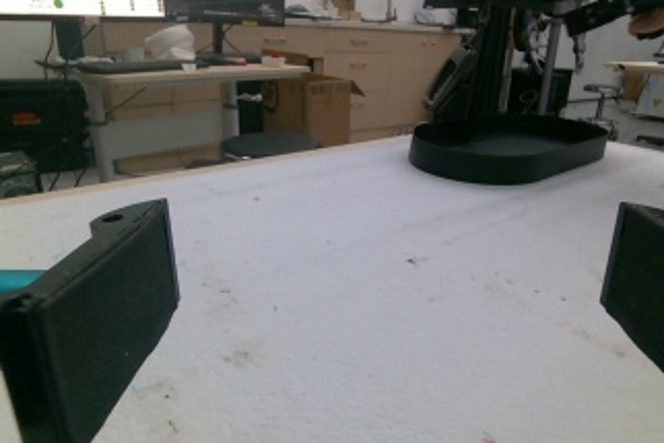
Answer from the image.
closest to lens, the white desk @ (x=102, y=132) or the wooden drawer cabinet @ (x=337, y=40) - The white desk
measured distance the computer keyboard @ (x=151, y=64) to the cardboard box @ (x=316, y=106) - 101.3 centimeters
